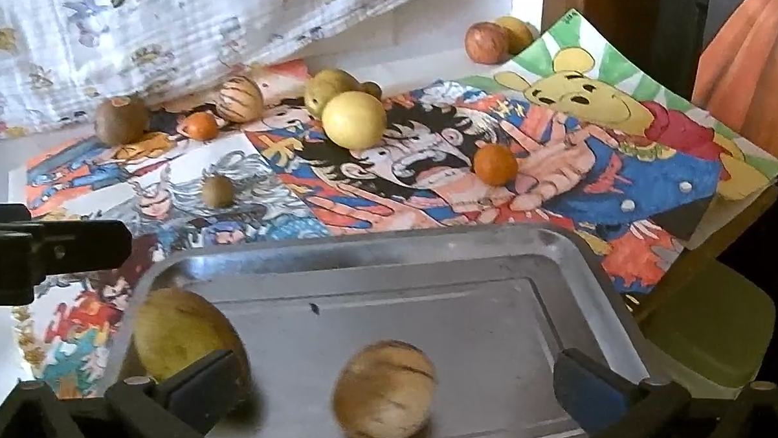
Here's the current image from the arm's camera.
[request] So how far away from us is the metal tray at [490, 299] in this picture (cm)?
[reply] 29.8 centimeters
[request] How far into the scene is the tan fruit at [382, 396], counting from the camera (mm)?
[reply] 198 millimeters
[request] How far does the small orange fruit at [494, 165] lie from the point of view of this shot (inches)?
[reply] 15.6 inches
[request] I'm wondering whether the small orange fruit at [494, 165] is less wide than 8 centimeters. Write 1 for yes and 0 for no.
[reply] 1
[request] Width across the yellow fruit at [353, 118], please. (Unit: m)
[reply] 0.061 meters
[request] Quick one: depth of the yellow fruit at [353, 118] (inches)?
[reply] 17.1 inches
